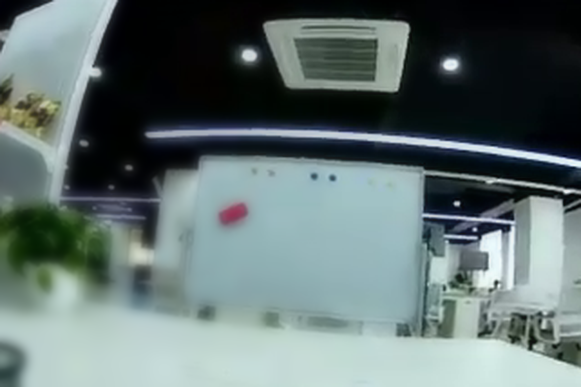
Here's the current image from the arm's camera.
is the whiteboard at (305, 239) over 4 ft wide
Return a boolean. False
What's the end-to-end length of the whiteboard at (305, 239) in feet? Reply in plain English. That's around 3.0 ft.
